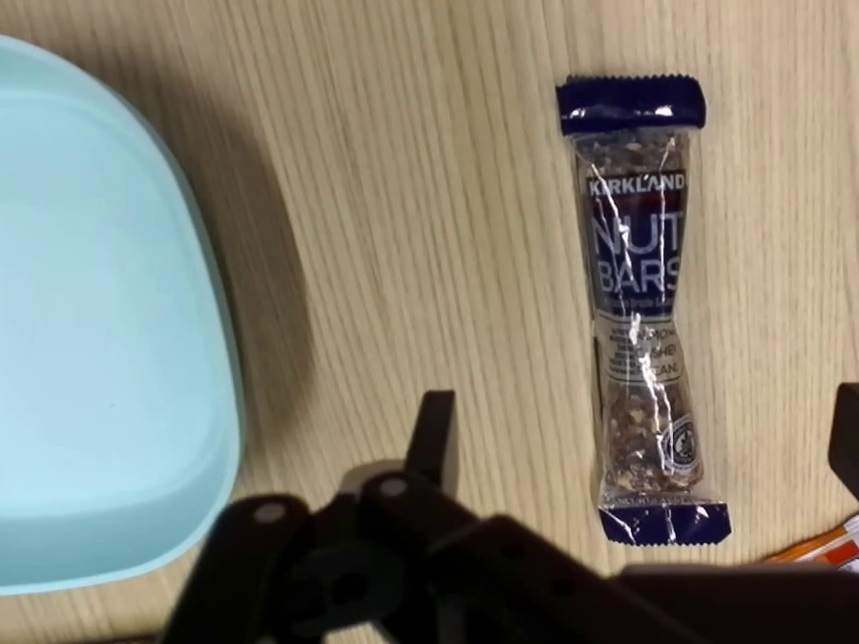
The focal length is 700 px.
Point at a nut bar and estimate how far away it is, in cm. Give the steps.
Location: (640, 278)
Opposite edges: (629, 77), (657, 546)
Span in pixels = √((657 − 629)² + (546 − 77)²) = 470 px
Physical span ≈ 16.3 cm
Distance = focal length × physical span ÷ span in pixels = 700 × 16.3 ÷ 470 = 24.3 cm
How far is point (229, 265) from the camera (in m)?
0.248
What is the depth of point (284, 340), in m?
0.256
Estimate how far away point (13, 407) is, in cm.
26.4
